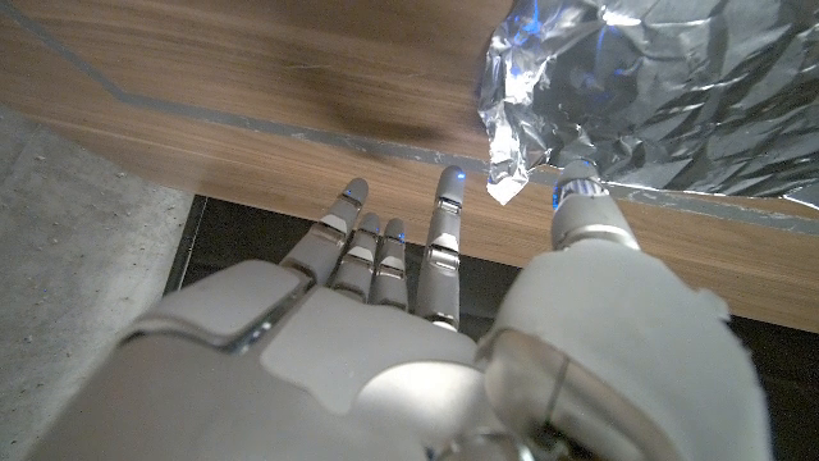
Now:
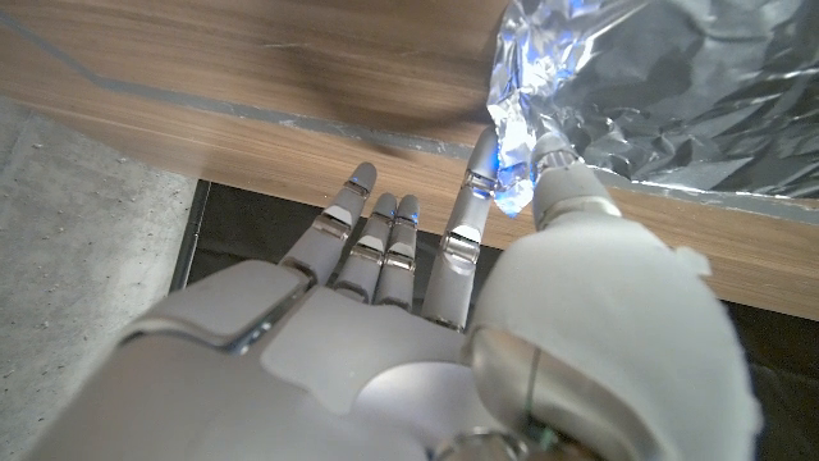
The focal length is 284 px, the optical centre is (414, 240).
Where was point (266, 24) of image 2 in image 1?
[295, 49]
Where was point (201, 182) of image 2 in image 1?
[197, 197]
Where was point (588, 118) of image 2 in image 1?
[560, 125]
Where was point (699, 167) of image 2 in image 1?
[652, 167]
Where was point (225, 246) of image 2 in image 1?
[218, 260]
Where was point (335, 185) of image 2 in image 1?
[332, 196]
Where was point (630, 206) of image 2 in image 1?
hidden
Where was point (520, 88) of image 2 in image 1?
[504, 99]
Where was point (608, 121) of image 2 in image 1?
[577, 127]
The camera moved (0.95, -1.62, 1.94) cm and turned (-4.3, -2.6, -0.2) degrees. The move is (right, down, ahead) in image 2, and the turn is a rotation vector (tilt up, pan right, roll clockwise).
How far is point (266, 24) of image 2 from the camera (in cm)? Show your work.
In image 1: (295, 49)
Lens distortion: small, but non-square pixels can throw off triangulation
Depth by eye: about 12.5 cm
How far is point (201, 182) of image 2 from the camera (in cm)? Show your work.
In image 1: (197, 197)
Lens distortion: small
Corrected for the turn = (197, 197) rotated by (4.3, 2.6, 0.2) degrees = (214, 176)
Disparity in x = 214 - 201 = 13 px
Pixels from centre = 214 - 414 = -200 px
Depth = (focal length * move right - pixels from centre * move ahead) / disparity = (284 * 0.95 - (-200) * 1.94) / 13 = (269.8 - (-388)) / 13 = 657.8 / 13 = 50.6 cm
